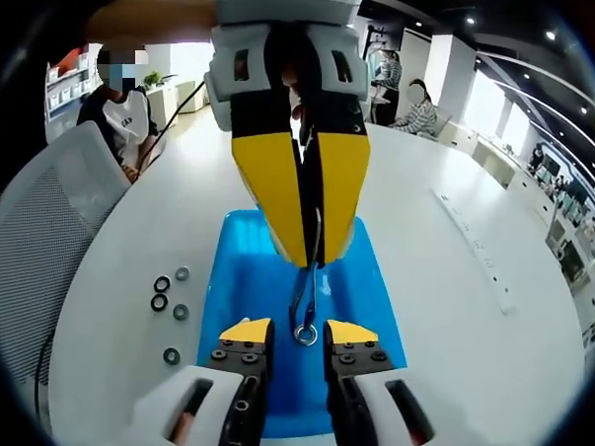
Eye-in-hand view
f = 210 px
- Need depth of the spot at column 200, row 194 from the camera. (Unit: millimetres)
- 273 millimetres.
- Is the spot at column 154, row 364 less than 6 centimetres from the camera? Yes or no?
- no
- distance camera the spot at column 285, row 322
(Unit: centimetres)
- 15.8 centimetres from the camera.
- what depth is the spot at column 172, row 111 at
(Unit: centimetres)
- The spot at column 172, row 111 sits about 258.5 centimetres away.
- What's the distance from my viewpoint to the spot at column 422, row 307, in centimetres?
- Somewhere near 17.6 centimetres.
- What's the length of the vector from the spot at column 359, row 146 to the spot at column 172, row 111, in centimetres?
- My estimate is 371.8 centimetres.
